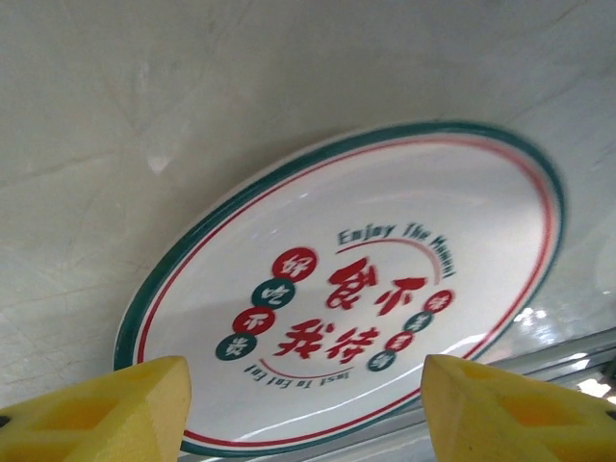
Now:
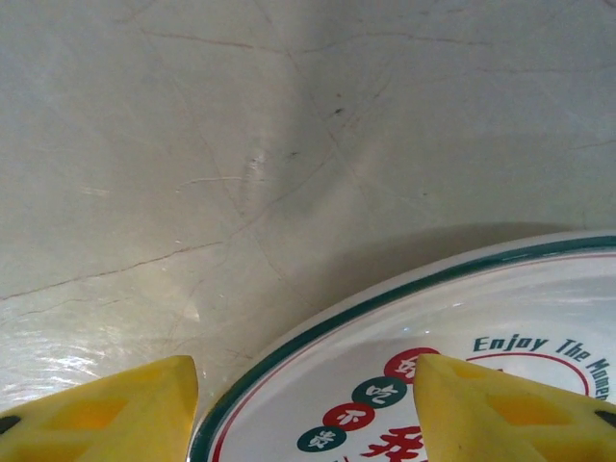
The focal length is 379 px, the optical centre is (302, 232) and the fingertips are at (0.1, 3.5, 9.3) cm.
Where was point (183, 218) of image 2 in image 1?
[75, 128]
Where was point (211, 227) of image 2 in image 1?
[103, 137]
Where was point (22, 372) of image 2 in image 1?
out of view
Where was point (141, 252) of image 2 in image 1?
[35, 164]
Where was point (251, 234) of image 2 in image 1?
[142, 142]
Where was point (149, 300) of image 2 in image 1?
[46, 214]
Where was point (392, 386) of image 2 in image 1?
[283, 286]
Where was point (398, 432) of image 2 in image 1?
[300, 328]
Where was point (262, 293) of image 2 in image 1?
[156, 201]
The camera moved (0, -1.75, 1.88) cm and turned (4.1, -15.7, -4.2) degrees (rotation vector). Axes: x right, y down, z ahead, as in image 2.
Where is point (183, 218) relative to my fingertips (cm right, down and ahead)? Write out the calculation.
In image 1: (75, 128)
Lens distortion: small
With the camera's turn undone = (75, 128) rotated by (-4.1, 15.7, 4.2) degrees = (207, 156)
Disparity in y = 156 − 218 = -62 px
Pixels from centre = 156 − 232 = -76 px
Depth = (focal length × move down − pixels from centre × move ahead) / disparity = (379 × (-1.75) − (-76) × 1.88) / (-62) = (-663.25 − (-142.88)) / (-62) = -520.37 / (-62) = 8.4 cm
Right of the camera = (x − centre x) × depth / focal length = (183 − 302) × 8.4 / 379 = -2.6 cm
Down from the camera = (y − centre y) × depth / focal length = (218 − 232) × 8.4 / 379 = -0.3 cm
From the fingertips = (right, down, depth) − fingertips = (-2.6, -0.3, 8.4) − (0.1, 3.5, 9.3) = (-2.7, -3.8, -0.9) cm
Between the fingers? no
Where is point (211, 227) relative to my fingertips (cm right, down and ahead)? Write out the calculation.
In image 1: (103, 137)
Lens distortion: small
With the camera's turn undone = (103, 137) rotated by (-4.1, 15.7, 4.2) degrees = (229, 164)
Disparity in y = 164 − 227 = -63 px
Pixels from centre = 164 − 232 = -68 px
Depth = (focal length × move down − pixels from centre × move ahead) / disparity = (379 × (-1.75) − (-68) × 1.88) / (-63) = (-663.25 − (-127.84)) / (-63) = -535.41 / (-63) = 8.5 cm
Right of the camera = (x − centre x) × depth / focal length = (211 − 302) × 8.5 / 379 = -2.0 cm
Down from the camera = (y − centre y) × depth / focal length = (227 − 232) × 8.5 / 379 = -0.1 cm
From the fingertips = (right, down, depth) − fingertips = (-2.0, -0.1, 8.5) − (0.1, 3.5, 9.3) = (-2.1, -3.6, -0.8) cm
Between the fingers? no
